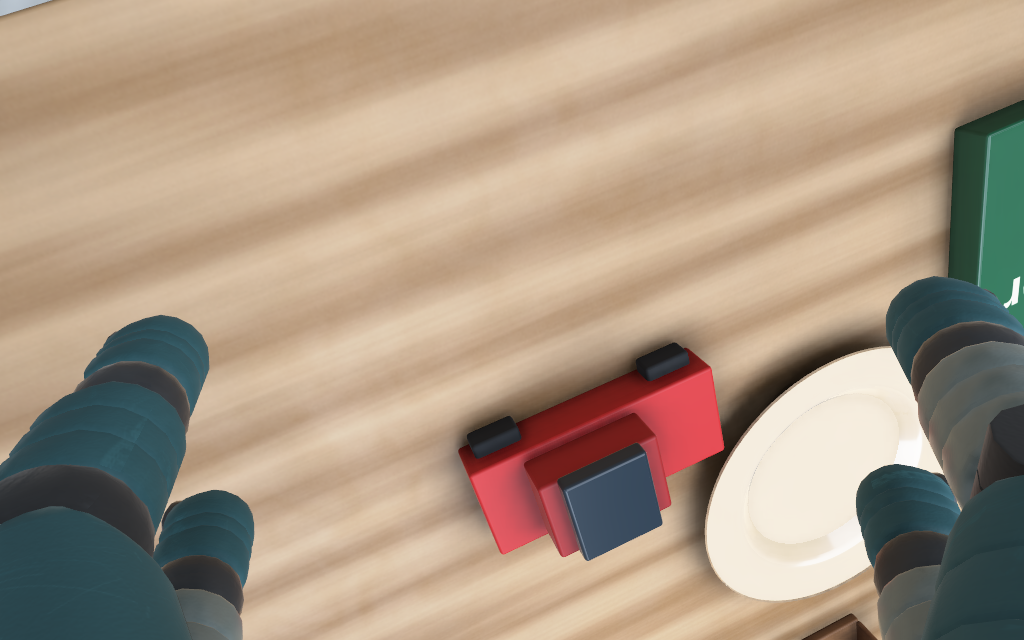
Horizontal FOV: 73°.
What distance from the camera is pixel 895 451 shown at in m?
0.478

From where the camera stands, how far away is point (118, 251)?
0.275 meters

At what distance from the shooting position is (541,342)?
0.356 m

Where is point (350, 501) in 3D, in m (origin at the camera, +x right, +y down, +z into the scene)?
(-0.084, 0.094, 0.358)

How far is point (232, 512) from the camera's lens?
13.0cm

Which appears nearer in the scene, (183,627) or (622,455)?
(183,627)

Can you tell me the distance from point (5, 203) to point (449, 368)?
192 millimetres

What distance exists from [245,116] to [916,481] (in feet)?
0.833

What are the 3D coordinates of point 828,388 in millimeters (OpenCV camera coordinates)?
(190, 41, 415)

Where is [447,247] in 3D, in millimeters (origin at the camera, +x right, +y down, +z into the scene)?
(-30, -33, 318)

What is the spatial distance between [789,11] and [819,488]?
12.08 inches

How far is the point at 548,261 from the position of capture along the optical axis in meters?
0.338

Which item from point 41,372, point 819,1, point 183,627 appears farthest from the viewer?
point 819,1

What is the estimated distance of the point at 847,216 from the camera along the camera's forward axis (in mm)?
386

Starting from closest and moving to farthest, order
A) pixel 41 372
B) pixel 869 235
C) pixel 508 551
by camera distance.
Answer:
pixel 41 372
pixel 508 551
pixel 869 235

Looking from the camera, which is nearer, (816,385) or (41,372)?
(41,372)

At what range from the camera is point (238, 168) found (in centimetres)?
27.7

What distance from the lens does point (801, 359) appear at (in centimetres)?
42.0

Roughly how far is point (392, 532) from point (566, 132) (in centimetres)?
22.8

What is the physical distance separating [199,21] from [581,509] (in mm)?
262

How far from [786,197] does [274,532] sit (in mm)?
319

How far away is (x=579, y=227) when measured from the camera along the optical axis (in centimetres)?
33.6

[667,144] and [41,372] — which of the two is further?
[667,144]
